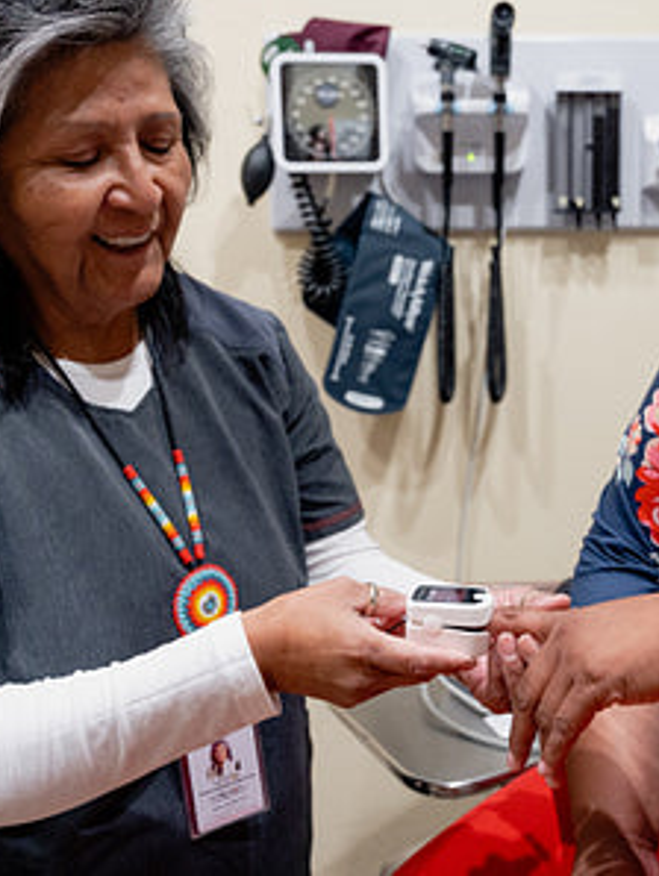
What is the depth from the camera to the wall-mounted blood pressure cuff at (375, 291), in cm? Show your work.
Edge pixels: (390, 197), (373, 415)
Actual size across the line of sight ≈ 39.3 cm
Apparent size = √((390 − 373)² + (415 − 197)²) = 219 px
Focal length ≈ 1040 px
Distance = focal length × actual size ÷ apparent size = 1040 × 39.3 ÷ 219 = 186.6 cm
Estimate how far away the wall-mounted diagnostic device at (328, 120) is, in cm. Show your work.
Edge pixels: (328, 52), (328, 174)
Actual size across the line of sight ≈ 21.3 cm
Apparent size = 174 − 52 = 122 px
Distance = focal length × actual size ÷ apparent size = 1040 × 21.3 ÷ 122 = 181.6 cm
